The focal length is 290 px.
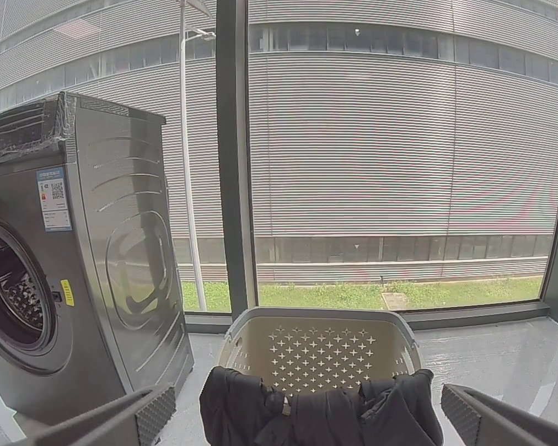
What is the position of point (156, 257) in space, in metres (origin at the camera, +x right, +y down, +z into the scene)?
(-0.330, 0.089, 0.741)

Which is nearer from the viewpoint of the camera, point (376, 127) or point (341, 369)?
point (341, 369)

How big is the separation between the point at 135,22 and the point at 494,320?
2.000m

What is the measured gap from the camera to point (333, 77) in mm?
956

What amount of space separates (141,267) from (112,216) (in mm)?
163

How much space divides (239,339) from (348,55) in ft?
3.210

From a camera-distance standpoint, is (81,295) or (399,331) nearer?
(81,295)

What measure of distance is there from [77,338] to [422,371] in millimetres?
667

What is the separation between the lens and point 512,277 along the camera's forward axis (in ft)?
3.557

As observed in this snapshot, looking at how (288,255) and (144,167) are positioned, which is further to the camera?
(288,255)

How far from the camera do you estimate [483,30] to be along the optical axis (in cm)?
85.0

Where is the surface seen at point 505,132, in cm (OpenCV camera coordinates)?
(91.7, -38.7, 94.3)

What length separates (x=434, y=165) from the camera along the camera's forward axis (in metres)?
1.001

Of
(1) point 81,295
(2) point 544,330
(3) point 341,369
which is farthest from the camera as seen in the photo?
(2) point 544,330

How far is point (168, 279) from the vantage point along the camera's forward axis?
2.653ft

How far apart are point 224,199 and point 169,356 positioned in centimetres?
52.0

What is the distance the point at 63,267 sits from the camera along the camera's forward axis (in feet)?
1.525

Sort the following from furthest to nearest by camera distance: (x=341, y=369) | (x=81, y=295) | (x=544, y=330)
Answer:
(x=544, y=330)
(x=341, y=369)
(x=81, y=295)

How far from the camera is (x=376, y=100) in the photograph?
3.160 feet

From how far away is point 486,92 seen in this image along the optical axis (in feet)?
2.998

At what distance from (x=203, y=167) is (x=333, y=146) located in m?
0.485

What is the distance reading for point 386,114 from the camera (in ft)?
3.194

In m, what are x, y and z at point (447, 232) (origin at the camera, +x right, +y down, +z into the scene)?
(0.690, 0.032, 1.058)
